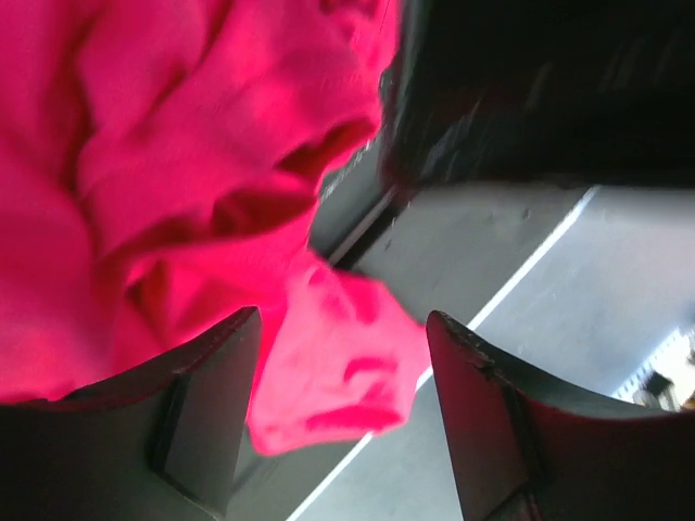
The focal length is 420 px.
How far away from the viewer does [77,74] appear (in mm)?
113

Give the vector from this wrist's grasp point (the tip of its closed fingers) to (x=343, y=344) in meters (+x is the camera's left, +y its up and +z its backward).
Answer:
(0.001, -0.026, -0.090)

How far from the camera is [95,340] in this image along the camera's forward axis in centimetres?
13.0

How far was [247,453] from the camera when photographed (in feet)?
0.889

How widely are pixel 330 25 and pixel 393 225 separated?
0.122 m

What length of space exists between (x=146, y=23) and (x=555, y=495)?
129 millimetres

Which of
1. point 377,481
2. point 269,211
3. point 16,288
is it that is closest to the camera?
point 16,288

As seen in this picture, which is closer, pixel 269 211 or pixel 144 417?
pixel 144 417

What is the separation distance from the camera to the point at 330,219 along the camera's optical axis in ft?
0.737

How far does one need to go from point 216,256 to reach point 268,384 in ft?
0.309

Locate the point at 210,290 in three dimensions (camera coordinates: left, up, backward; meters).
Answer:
(0.060, -0.011, -0.183)

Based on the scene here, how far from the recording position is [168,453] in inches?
2.99

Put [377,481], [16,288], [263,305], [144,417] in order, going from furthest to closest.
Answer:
1. [377,481]
2. [263,305]
3. [16,288]
4. [144,417]

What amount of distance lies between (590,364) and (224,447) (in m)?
0.450

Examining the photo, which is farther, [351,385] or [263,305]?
[351,385]

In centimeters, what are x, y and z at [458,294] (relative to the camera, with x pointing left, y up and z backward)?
(-7.6, -2.1, -29.4)

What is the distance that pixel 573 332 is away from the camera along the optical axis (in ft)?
1.308

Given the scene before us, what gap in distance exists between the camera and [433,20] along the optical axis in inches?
2.89

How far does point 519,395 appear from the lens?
7.7cm

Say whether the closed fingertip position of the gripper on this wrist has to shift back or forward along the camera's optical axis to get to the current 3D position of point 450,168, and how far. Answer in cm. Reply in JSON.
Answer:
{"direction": "back", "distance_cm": 5.2}

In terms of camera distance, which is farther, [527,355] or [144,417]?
[527,355]

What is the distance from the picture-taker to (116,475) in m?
0.061

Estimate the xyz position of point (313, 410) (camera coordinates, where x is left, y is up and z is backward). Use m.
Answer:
(0.022, -0.089, -0.256)

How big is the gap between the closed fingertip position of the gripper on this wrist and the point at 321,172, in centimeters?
6.1

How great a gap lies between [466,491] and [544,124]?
8.7 centimetres

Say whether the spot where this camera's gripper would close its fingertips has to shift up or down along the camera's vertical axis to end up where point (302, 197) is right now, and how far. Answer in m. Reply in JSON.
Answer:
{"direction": "up", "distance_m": 0.046}

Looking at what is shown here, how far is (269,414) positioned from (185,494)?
0.161 metres
